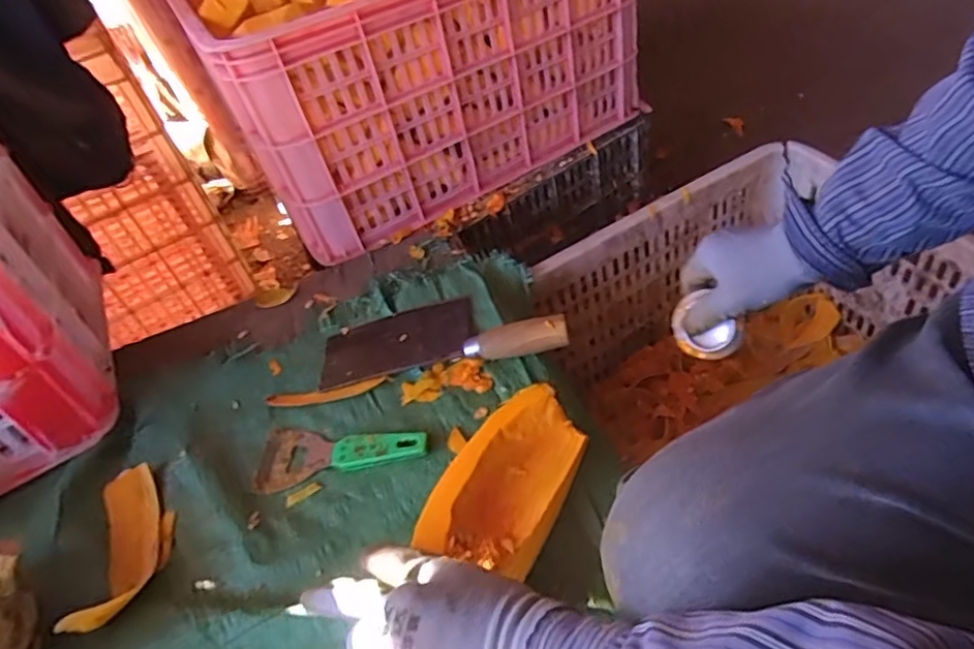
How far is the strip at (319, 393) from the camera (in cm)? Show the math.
Edge pixels: (266, 402), (387, 380)
True size ≈ 11.6 cm
Size in the image = √((387 - 266)² + (402 - 380)²) = 123 px
Focal length ≈ 620 px
Depth = focal length × true size / size in the image = 620 × 11.6 / 123 = 58.5 cm
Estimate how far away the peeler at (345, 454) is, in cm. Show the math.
Edge pixels: (255, 478), (428, 434)
True size ≈ 15.3 cm
Size in the image = √((428 - 255)² + (478 - 434)²) = 179 px
Depth = focal length × true size / size in the image = 620 × 15.3 / 179 = 53.0 cm
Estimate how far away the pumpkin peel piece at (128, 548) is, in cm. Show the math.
Edge pixels: (148, 464), (85, 634)
True size ≈ 14.1 cm
Size in the image = √((148 - 85)² + (634 - 464)²) = 181 px
Depth = focal length × true size / size in the image = 620 × 14.1 / 181 = 48.3 cm
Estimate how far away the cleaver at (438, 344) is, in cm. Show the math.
Edge pixels: (323, 358), (564, 317)
True size ≈ 24.0 cm
Size in the image = √((564 - 323)² + (358 - 317)²) = 244 px
Depth = focal length × true size / size in the image = 620 × 24.0 / 244 = 61.0 cm
